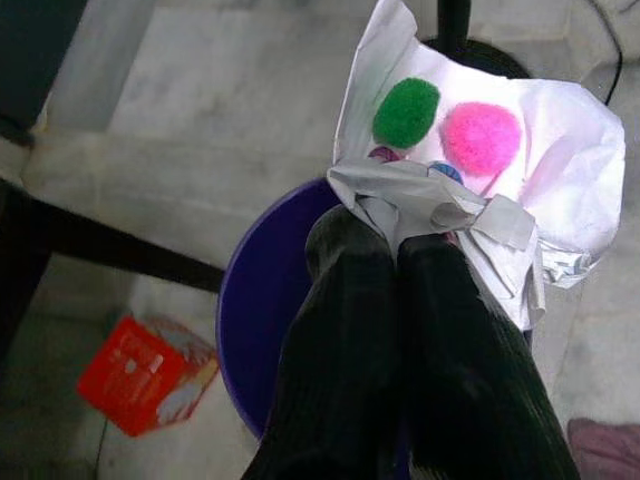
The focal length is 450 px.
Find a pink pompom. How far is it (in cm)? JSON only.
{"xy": [480, 137], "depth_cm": 11.7}
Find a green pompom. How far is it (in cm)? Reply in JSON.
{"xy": [406, 114], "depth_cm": 11.3}
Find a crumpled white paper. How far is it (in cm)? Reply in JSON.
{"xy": [539, 168], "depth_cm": 12.4}
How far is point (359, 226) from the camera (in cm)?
8.5
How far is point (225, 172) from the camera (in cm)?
79.2
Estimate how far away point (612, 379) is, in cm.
60.3
